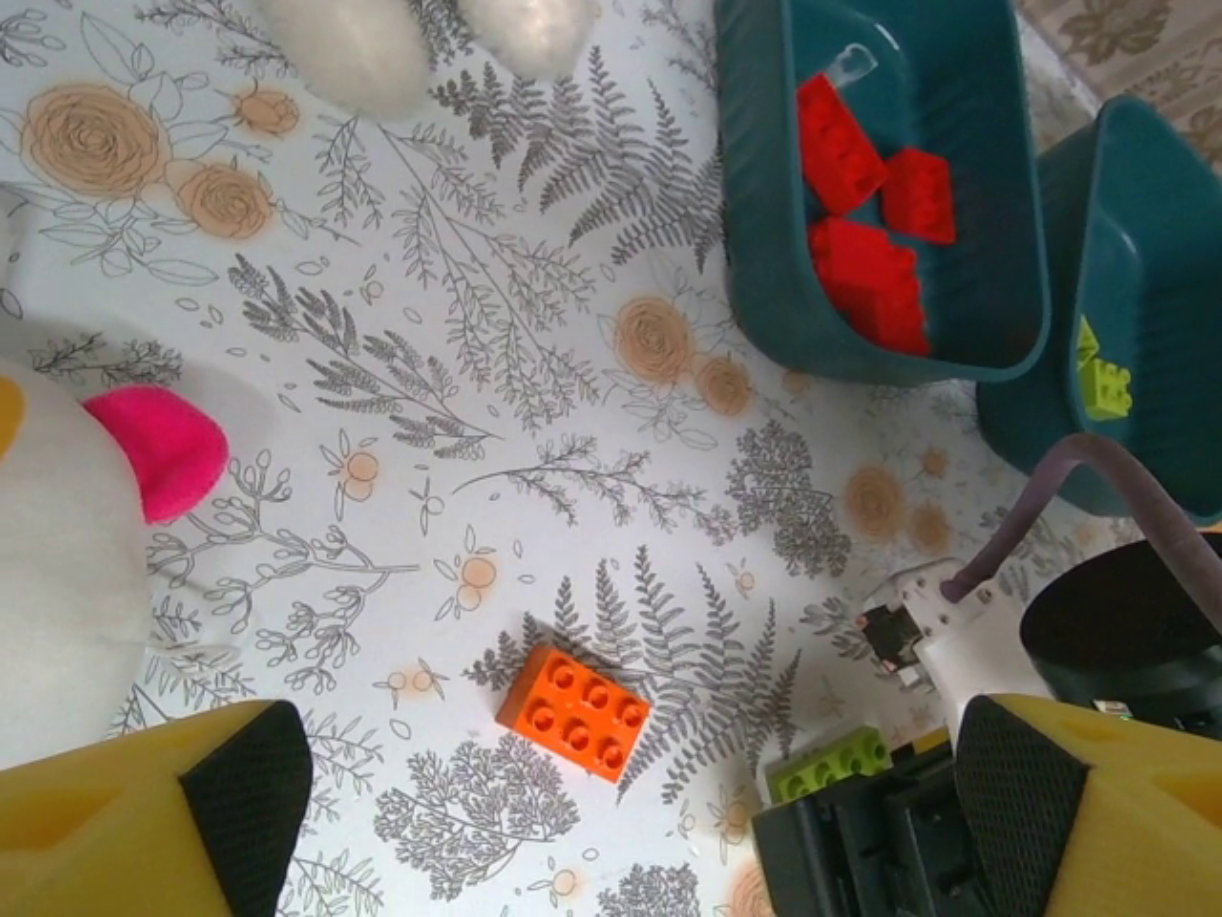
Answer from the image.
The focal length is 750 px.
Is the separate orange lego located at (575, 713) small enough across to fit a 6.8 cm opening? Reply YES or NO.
YES
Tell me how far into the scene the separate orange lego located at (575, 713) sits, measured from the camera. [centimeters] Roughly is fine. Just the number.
27
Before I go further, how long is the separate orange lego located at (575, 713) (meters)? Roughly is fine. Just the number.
0.05
